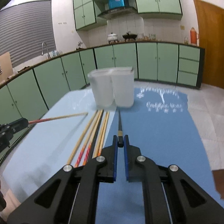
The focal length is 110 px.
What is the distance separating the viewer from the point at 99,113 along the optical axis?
0.346 meters

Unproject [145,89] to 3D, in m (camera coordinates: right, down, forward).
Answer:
(0.145, -0.098, 0.444)

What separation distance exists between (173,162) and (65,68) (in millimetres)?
1771

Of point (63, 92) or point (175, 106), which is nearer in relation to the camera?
point (175, 106)

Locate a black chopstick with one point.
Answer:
(120, 128)

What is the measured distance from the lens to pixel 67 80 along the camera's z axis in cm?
158.3

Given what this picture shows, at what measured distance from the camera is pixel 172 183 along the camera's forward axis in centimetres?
4.4

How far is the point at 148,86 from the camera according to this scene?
1.683 m

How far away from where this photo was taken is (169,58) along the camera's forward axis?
1.380 metres

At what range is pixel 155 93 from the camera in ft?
1.350

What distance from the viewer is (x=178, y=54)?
1.249m

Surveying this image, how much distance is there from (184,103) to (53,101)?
1644 millimetres

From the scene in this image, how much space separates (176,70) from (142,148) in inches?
69.07

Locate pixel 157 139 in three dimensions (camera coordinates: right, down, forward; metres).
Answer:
(0.107, 0.065, 0.231)

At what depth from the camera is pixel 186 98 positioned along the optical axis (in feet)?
1.298

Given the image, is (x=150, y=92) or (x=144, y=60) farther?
(x=144, y=60)

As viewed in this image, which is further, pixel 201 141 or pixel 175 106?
pixel 175 106

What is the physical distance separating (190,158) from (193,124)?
12.2 centimetres

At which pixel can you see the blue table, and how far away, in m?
[163,134], 0.238 m
